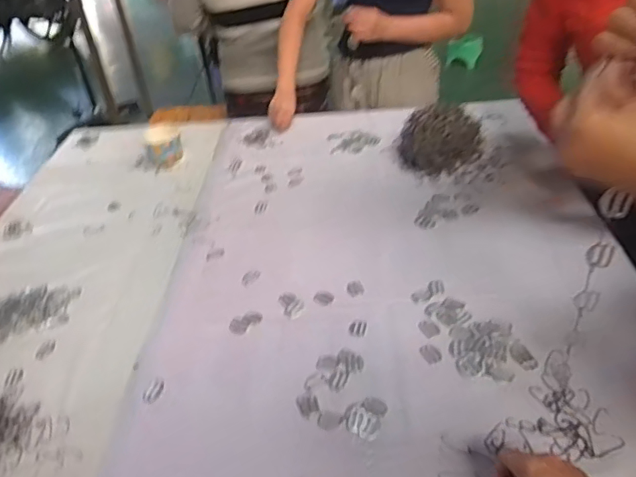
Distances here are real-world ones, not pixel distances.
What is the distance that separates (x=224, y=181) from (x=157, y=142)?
20.5cm

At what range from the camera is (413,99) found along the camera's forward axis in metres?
1.393

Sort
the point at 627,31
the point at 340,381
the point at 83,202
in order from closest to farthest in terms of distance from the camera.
the point at 627,31, the point at 340,381, the point at 83,202

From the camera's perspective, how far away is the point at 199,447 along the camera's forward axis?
2.096ft

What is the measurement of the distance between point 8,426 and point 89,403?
10.9 centimetres

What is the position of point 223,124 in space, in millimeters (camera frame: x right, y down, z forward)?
(-265, -316, 1439)

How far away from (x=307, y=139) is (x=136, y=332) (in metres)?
0.686

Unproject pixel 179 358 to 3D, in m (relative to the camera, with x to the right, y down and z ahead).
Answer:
(-0.210, 0.181, 0.755)

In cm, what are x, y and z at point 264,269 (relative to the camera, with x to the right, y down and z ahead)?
(-9.7, 5.7, 91.8)

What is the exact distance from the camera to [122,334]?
80.8cm

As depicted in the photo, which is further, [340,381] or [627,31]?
[340,381]

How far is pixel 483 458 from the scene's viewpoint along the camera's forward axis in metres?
0.609

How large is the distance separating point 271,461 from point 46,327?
465 millimetres

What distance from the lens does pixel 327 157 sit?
3.998 feet

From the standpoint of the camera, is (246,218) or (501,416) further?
(246,218)

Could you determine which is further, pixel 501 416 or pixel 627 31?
pixel 501 416

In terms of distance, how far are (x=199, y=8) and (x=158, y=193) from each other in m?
0.656

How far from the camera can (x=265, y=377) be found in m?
0.719

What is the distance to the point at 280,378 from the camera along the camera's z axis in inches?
28.28

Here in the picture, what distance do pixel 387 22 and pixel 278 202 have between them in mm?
530

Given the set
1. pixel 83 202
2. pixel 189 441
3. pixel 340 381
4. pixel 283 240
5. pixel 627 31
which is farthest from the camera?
pixel 83 202

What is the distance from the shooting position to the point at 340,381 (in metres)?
0.712

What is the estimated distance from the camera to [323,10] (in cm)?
151.1
